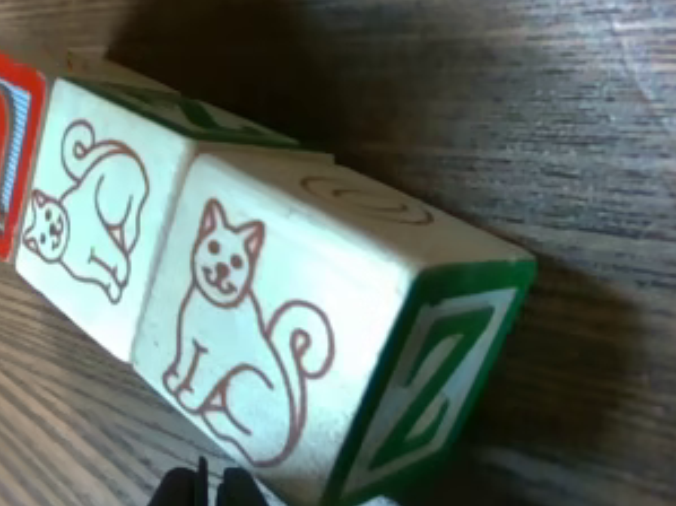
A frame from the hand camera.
The spot at [166, 114] is how far from the camera?
A: 162 millimeters
B: 93 millimeters
-> B
Report the depth value at the spot at [1, 450].
A: 110 millimeters
B: 162 millimeters
-> B
depth check: the spot at [451, 3] beyond the spot at [383, 319]?
A: Yes
B: No
-> A
From the camera, how far is the spot at [383, 258]?
A: 21 millimeters
B: 38 millimeters
C: 69 millimeters
D: 124 millimeters
-> C
Estimate depth: the spot at [672, 138].
A: 82 millimeters
B: 148 millimeters
-> A
distance camera the spot at [663, 278]
A: 830 millimeters
B: 179 millimeters
C: 83 millimeters
D: 386 millimeters
-> C
